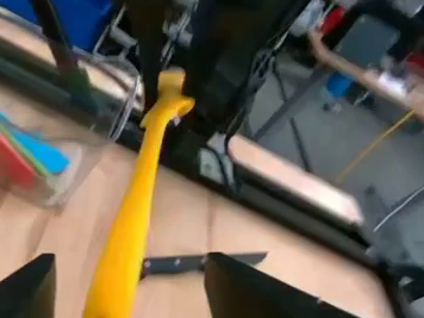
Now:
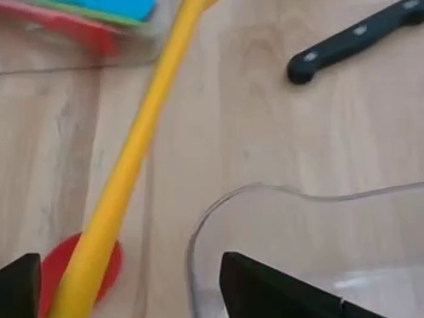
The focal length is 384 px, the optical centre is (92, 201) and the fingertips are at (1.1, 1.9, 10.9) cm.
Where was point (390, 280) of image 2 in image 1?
out of view
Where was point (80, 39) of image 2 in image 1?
[2, 160]
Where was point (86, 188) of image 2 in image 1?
out of view
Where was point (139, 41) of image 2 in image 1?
[45, 187]
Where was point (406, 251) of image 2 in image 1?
out of view
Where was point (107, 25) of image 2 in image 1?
[29, 165]
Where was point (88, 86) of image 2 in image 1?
out of view
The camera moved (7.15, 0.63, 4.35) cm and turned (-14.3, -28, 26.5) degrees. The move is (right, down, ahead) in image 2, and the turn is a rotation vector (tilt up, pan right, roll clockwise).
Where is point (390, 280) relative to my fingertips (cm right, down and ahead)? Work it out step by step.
Same point in image 1: out of view, so can't triangulate
Depth by eye ≈ 20.4 cm
Right of the camera ≈ 16.1 cm
Down from the camera ≈ 4.3 cm
Offset = (right, down, depth) - fingertips = (16.1, 4.3, 20.4) - (1.1, 1.9, 10.9) = (15.0, 2.4, 9.5) cm
Is that point where the fingertips would close? no
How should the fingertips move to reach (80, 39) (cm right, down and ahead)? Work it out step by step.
Same point in image 1: (2, 160)
Lens distortion: small
Corrected for the turn = (2, 160) rotated by (14.3, 28, -26.5) degrees = (155, 64)
Shift in x = 155 - 80 = 75 px
Pixels from centre = 155 - 92 = 63 px
Depth = (focal length × move right - pixels from centre × move ahead) / shift = (384 × 7.15 - 63 × 4.35) / 75 = (2745.6 - 274.05) / 75 = 2471.55 / 75 = 33.0 cm
Right of the camera = (x - centre x) × depth / focal length = (80 - 92) × 33.0 / 384 = -1.0 cm
Down from the camera = (y - centre y) × depth / focal length = (39 - 201) × 33.0 / 384 = -13.9 cm
Offset = (right, down, depth) - fingertips = (-1.0, -13.9, 33.0) - (1.1, 1.9, 10.9) = (-2.1, -15.8, 22.1) cm
Is that point where the fingertips would close? no
